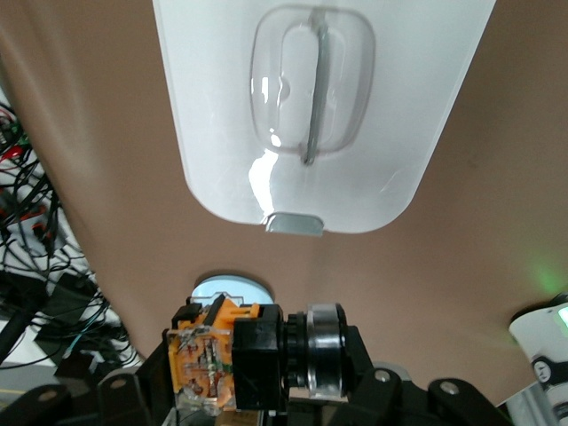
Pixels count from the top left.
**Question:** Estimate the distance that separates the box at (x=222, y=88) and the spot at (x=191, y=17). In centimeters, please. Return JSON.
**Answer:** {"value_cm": 5.5}

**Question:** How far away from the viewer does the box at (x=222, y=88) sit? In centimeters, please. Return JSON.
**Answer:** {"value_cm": 28.2}

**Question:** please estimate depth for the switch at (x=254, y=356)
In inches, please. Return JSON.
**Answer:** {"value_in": 4.7}

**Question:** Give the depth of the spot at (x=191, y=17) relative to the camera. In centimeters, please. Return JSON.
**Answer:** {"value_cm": 24.5}

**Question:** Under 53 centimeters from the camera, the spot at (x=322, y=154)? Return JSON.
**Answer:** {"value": true}

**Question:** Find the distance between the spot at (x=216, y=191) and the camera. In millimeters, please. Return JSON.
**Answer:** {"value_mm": 360}

